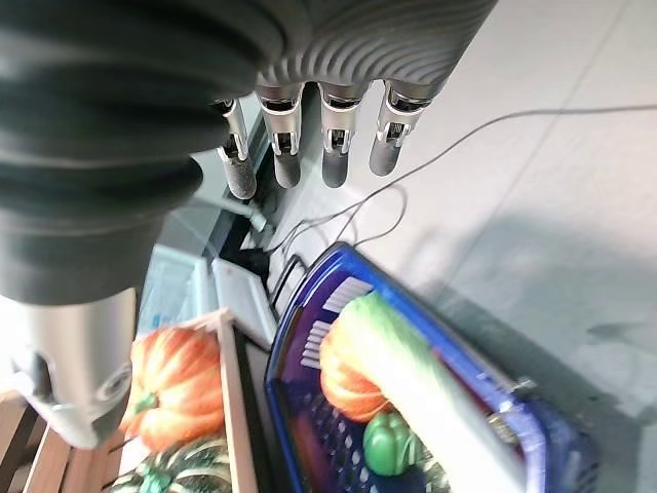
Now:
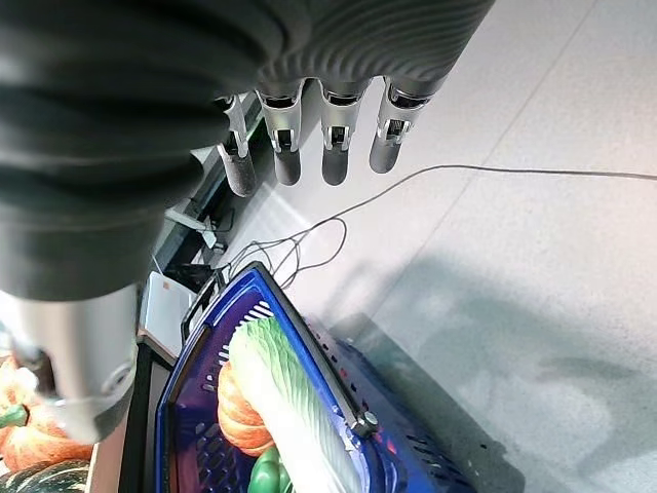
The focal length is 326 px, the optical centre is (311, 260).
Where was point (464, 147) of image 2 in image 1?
[538, 91]
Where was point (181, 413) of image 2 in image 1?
[288, 387]
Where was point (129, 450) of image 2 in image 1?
[255, 423]
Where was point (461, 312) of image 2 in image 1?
[555, 269]
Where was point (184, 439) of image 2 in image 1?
[294, 409]
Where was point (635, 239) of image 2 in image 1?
out of view
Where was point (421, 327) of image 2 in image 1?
[508, 287]
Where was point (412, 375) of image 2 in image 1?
[504, 336]
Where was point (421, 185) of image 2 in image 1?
[490, 139]
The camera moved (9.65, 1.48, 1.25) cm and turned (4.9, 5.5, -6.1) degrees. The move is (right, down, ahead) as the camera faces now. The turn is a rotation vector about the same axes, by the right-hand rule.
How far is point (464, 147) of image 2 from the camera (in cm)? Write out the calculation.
Match in image 1: (538, 91)
Lens distortion: small
Corrected for the turn = (538, 91) rotated by (-4.9, -5.5, 6.1) degrees = (501, 154)
Parallax in x = 501 - 464 = 37 px
Pixels from centre = 501 - 311 = 190 px
Depth = (focal length × move right - pixels from centre × move ahead) / parallax = (326 × 9.65 - 190 × 1.25) / 37 = (3145.9 - 237.5) / 37 = 2908.4 / 37 = 78.6 cm
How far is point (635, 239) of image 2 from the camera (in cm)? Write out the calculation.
Match in image 1: out of view, so can't triangulate
Estimated depth ≈ 49.2 cm
